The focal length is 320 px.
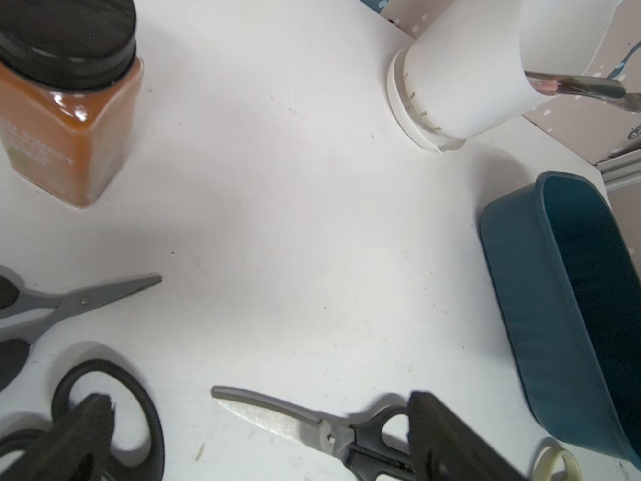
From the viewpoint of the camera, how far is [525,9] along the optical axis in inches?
11.04

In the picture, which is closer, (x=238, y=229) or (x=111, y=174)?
(x=111, y=174)

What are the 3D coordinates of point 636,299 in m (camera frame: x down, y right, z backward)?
(0.054, 0.310, -0.392)

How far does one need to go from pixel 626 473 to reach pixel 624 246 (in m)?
0.24

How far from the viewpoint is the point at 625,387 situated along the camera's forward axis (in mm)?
389

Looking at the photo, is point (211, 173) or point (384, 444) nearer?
point (211, 173)

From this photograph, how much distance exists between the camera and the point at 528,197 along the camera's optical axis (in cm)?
34.4

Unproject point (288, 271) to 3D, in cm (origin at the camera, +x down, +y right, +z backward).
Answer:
(2.0, -2.4, -22.9)

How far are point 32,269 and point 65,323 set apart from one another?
0.03 meters

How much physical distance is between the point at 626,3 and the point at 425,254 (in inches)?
15.92

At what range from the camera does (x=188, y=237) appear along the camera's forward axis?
0.19 metres

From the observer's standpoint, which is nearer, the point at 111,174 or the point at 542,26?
the point at 111,174

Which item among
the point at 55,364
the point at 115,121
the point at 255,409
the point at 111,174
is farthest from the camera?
the point at 255,409

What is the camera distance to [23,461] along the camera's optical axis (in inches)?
2.34

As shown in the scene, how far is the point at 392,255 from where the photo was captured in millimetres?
298

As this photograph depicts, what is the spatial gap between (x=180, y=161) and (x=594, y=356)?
1.142 feet

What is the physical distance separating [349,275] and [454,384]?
0.432 feet

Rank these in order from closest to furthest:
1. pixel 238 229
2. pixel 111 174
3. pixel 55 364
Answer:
pixel 55 364, pixel 111 174, pixel 238 229

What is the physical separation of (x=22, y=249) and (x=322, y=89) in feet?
0.85

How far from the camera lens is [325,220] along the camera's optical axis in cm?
26.1

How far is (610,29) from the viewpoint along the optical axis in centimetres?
47.6

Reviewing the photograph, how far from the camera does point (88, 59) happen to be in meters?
0.08

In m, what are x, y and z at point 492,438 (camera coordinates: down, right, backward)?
(0.157, 0.141, -0.315)
